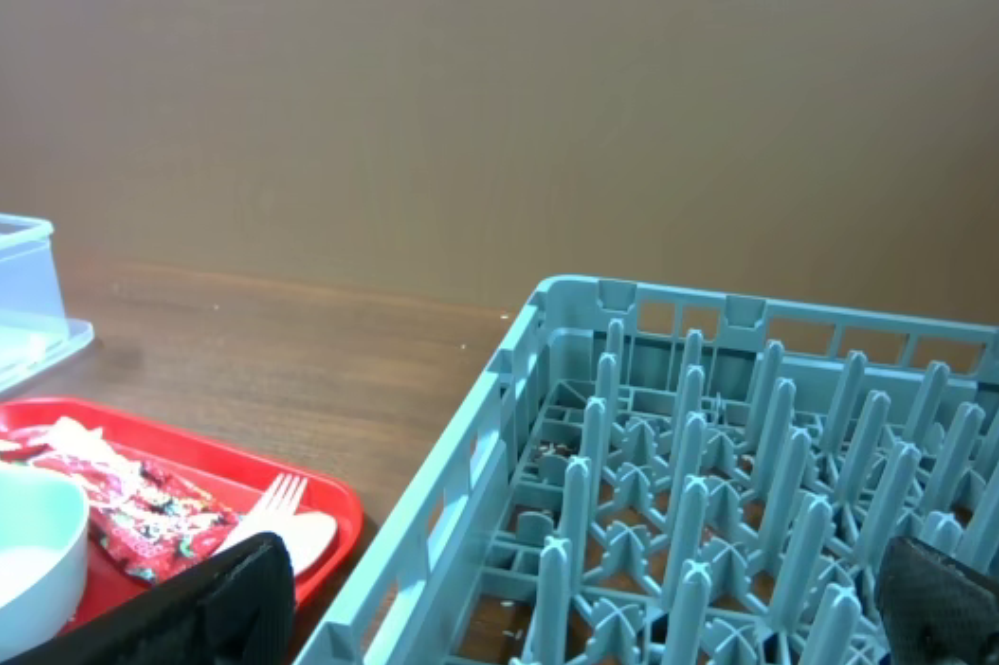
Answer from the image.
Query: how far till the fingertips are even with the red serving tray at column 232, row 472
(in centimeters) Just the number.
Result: 23.5
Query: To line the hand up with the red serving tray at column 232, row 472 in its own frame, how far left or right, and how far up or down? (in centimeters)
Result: 21.9 to the left, then 16.0 down
